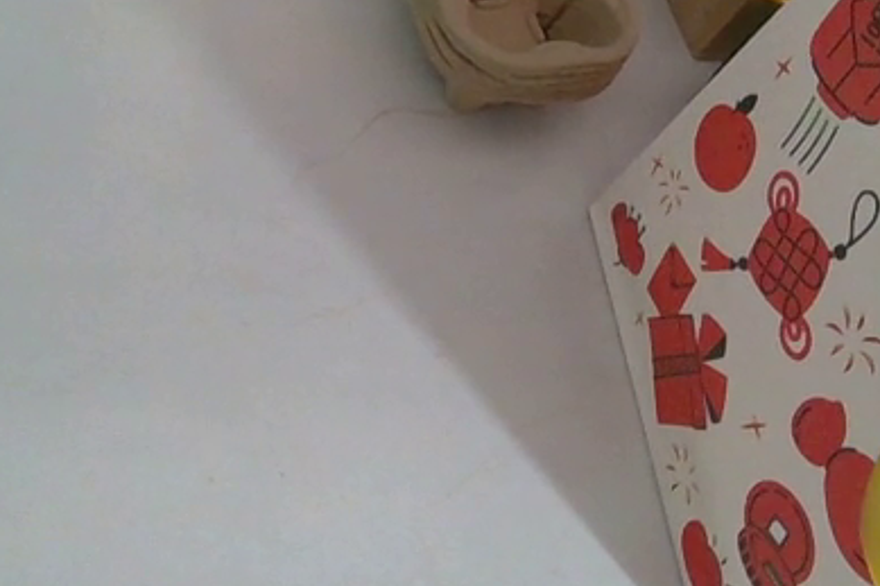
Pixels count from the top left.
Measured left/right from the fingertips, the bag at (867,245) sits 14.6 centimetres right.
The forward offset of the bag at (867,245) from the gripper's fingertips along the gripper's axis is 17.6 centimetres.
